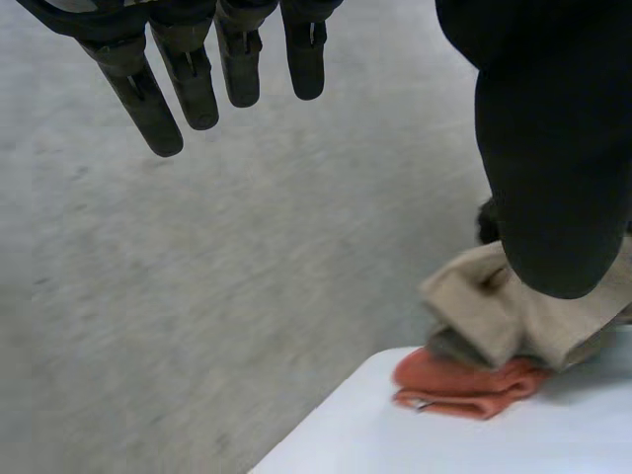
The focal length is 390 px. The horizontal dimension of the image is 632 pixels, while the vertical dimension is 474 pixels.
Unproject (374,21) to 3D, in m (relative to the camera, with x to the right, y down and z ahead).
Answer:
(0.216, -0.820, 1.439)

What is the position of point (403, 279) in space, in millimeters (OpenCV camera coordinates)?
(251, 115, 1127)

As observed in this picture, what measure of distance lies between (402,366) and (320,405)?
226mm

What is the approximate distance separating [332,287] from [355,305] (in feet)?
0.275

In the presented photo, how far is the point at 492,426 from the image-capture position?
0.508 metres

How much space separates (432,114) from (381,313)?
934mm

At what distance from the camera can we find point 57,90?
0.623 meters

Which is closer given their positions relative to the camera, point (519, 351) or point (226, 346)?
point (519, 351)

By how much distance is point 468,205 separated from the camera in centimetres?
156.4

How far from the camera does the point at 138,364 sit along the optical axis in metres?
0.596

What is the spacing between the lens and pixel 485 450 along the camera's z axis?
0.471m

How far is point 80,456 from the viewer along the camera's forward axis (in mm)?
517

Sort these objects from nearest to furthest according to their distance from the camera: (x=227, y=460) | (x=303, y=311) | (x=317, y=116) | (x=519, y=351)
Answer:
(x=519, y=351) → (x=227, y=460) → (x=303, y=311) → (x=317, y=116)

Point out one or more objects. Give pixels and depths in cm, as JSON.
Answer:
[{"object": "beige cloth", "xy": [493, 307], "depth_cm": 53.0}, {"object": "orange cloth", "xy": [465, 380], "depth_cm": 54.5}]

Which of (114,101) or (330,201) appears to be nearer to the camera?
(114,101)

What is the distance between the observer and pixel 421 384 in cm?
61.3

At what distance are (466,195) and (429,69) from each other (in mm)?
570

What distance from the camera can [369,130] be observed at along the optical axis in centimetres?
121.9
